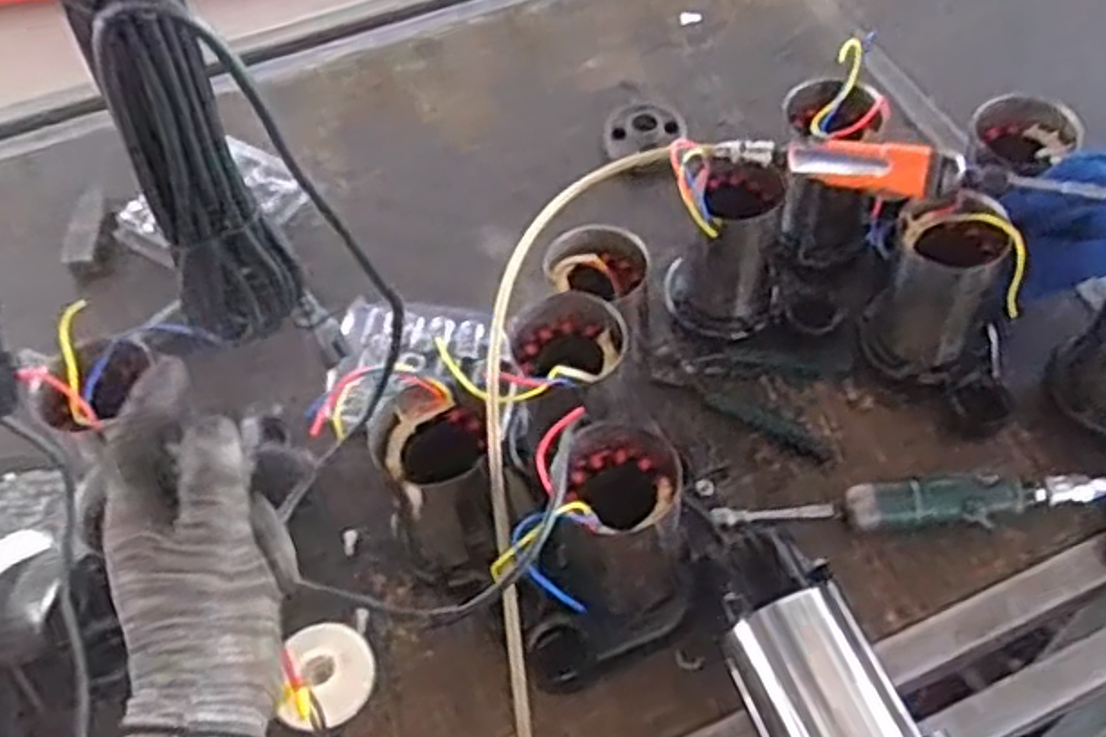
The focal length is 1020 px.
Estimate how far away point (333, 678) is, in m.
0.796
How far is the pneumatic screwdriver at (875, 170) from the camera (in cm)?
85.8
